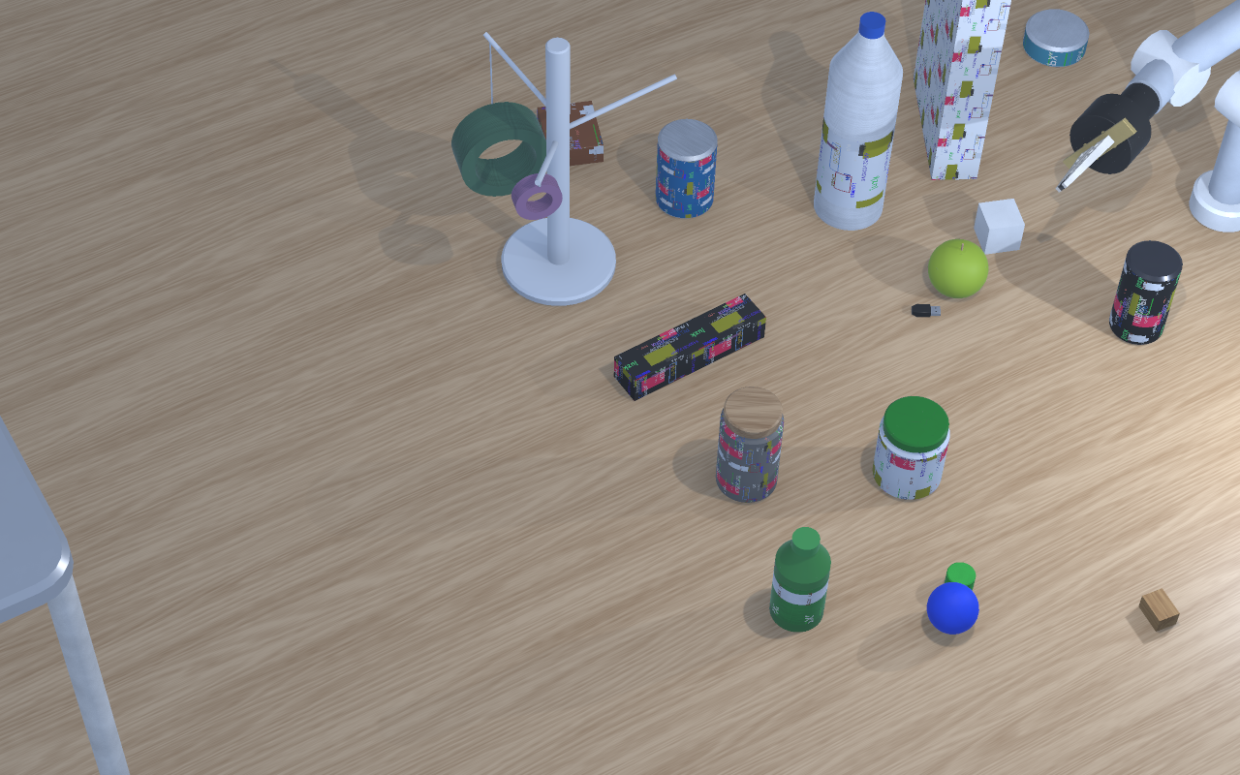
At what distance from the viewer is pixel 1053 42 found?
310.7cm

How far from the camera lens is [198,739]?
2.45m

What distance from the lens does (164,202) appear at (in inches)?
115.73

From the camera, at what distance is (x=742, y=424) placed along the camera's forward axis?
255.9 cm

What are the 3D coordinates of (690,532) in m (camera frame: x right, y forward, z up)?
(0.079, 2.629, -0.164)

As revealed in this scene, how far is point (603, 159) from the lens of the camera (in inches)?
117.89

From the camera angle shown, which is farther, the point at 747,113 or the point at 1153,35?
the point at 747,113

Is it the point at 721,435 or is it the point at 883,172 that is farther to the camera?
the point at 883,172

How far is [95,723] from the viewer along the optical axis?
2.23m

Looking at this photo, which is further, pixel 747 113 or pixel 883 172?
pixel 747 113

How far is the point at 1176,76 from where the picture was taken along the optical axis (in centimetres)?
277.6

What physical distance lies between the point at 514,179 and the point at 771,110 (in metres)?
0.42

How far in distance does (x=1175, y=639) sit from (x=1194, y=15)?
103.8 centimetres

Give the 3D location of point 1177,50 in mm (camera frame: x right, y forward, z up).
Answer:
(667, 2784, 403)

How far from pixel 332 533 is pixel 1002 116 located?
42.27 inches

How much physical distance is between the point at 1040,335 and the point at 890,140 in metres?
0.30

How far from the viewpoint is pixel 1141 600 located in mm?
2564
